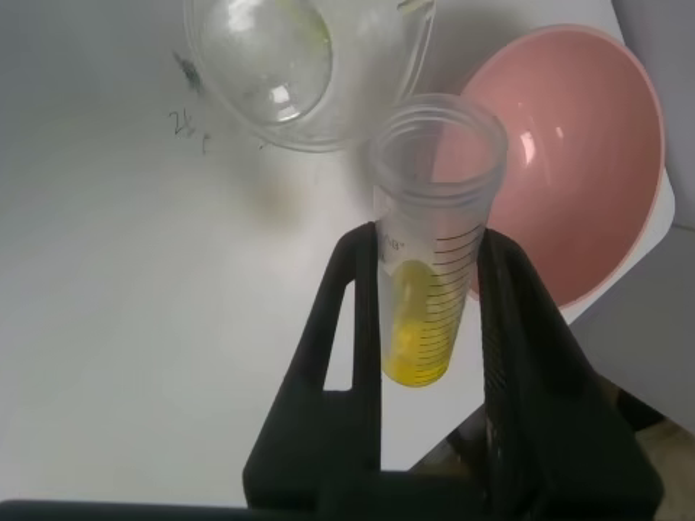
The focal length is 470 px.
From the viewpoint of this shot, is the surface at 348,206 under 0.7 metres away? Answer: yep
Could you estimate how far the tube @ 427,290 is from the camera? Reply in plain English. Answer: Close to 0.13 metres.
Camera distance of the surface at 209,420? Reply in plain English. Answer: I'd say 0.30 metres.
